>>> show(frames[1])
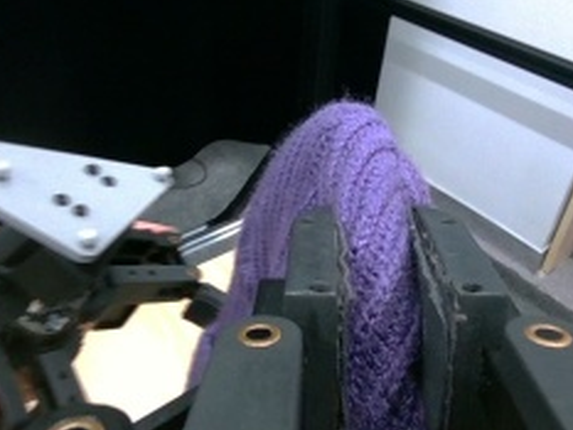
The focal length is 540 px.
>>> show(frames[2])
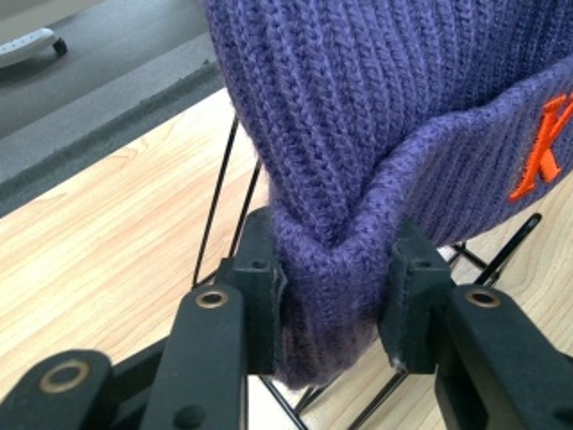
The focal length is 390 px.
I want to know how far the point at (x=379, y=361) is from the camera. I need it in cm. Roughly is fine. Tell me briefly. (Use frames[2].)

Roughly 28 cm from the viewpoint.

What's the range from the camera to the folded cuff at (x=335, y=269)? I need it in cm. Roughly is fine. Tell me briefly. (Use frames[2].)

7 cm or so.

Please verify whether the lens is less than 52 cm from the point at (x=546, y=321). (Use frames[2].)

yes

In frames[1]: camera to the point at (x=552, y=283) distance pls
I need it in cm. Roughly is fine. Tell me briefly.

146 cm from the camera.

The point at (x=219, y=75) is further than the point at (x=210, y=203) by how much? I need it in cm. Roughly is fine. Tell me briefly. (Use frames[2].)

105 cm behind.

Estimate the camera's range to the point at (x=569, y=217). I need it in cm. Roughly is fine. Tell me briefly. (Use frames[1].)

Approximately 139 cm.

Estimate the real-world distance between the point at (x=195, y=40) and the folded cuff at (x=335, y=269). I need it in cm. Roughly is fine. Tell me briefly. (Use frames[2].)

Around 169 cm.

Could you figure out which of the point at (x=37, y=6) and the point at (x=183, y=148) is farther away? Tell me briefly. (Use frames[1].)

Probably the point at (x=183, y=148).

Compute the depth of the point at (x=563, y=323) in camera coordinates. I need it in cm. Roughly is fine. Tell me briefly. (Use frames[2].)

It's roughly 29 cm from the lens.

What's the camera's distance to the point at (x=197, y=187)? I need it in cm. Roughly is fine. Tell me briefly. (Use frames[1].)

Estimated at 188 cm.

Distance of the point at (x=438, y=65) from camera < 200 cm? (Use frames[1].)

yes

